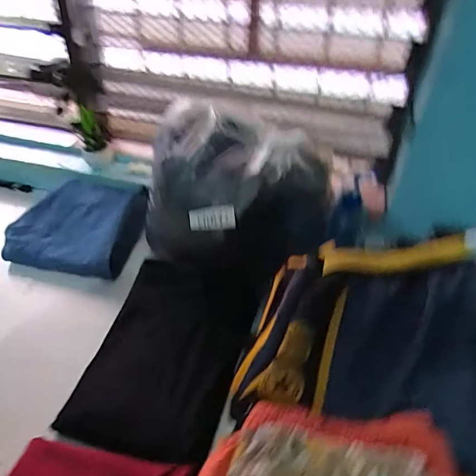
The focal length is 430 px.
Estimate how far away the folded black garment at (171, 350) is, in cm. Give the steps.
Edges: (189, 270), (124, 454)
True size ≈ 27.7 cm
Apparent size = √((189 − 124)² + (454 − 270)²) = 195 px
Depth = focal length × true size / apparent size = 430 × 27.7 / 195 = 61.1 cm
